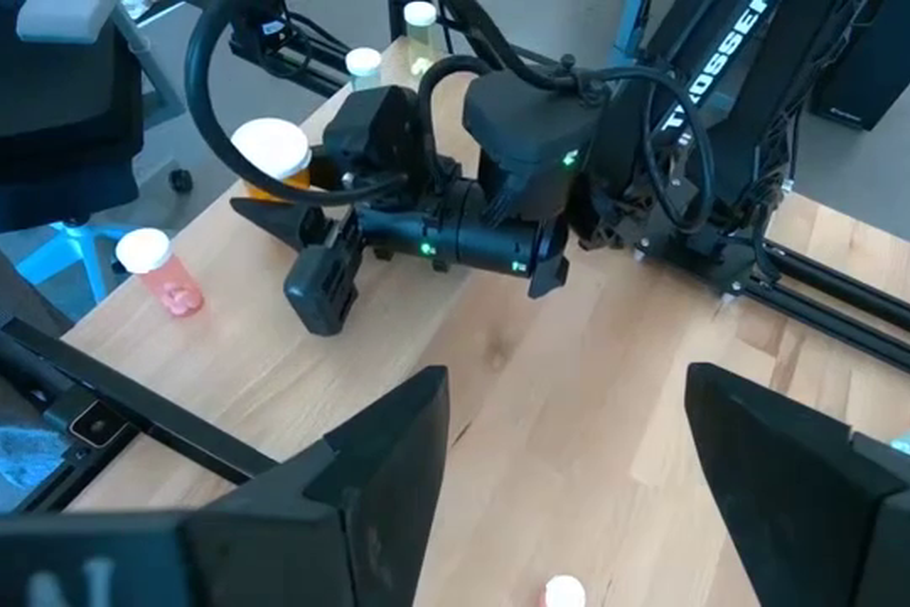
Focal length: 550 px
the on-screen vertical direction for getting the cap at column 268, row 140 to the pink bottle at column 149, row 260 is down
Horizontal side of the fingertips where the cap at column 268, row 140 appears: left
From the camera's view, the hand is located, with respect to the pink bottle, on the right.
